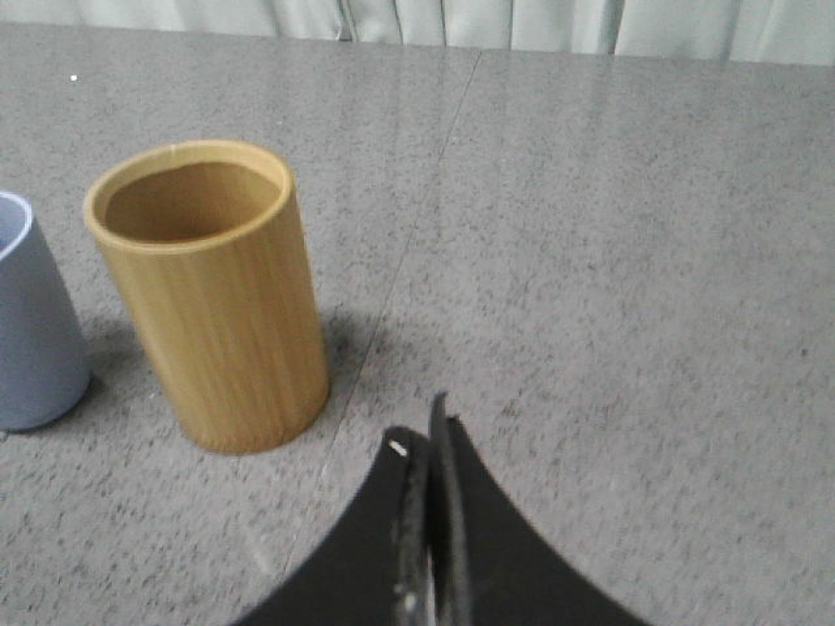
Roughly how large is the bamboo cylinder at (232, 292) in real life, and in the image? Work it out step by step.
Physical size ≈ 14.7 cm
Opposite edges: (165, 147), (297, 433)
Apparent size = √((297 − 165)² + (433 − 147)²) = 315 px
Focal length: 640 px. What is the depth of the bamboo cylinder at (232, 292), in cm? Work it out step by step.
Distance from the camera = focal length × physical size / apparent size = 640 × 14.7 / 315 = 29.9 cm
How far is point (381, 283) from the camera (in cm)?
41.1
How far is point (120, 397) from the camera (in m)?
0.35
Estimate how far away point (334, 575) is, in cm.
7.0
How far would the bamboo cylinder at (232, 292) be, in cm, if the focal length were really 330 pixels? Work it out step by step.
Distance from the camera = focal length × physical size / apparent size = 330 × 14.7 / 315 = 15.4 cm
